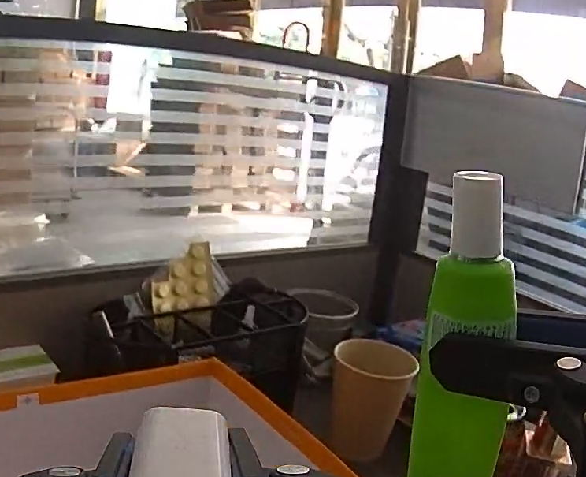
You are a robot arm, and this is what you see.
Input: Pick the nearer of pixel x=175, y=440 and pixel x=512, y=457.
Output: Pixel x=175, y=440
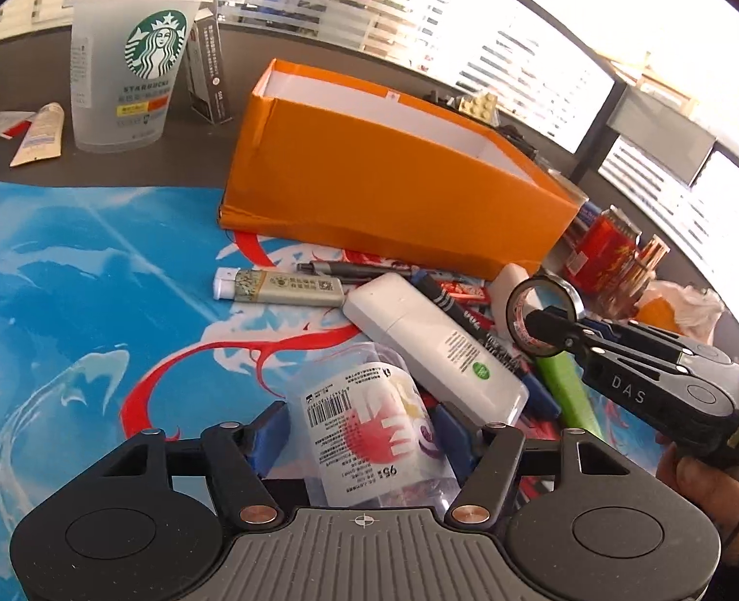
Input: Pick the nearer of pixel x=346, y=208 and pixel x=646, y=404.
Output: Pixel x=646, y=404
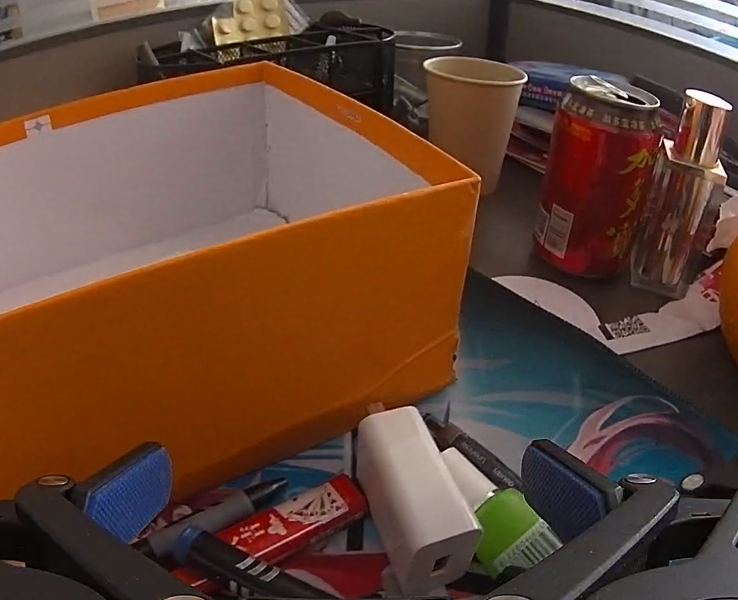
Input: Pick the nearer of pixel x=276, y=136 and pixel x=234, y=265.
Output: Pixel x=234, y=265
